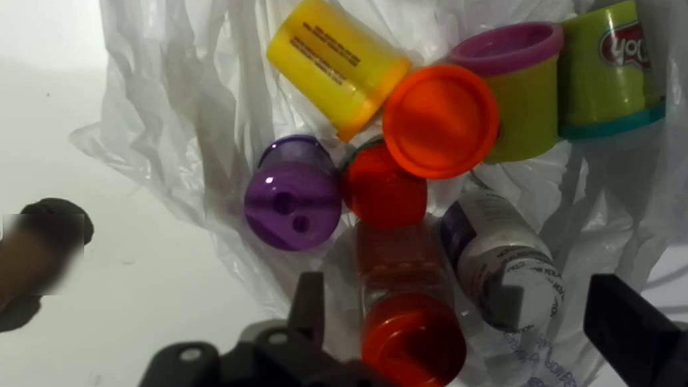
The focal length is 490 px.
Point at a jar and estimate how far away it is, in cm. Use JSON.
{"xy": [410, 326], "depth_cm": 19.4}
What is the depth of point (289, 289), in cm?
22.3
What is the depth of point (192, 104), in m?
0.209
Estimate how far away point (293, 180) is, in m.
0.222
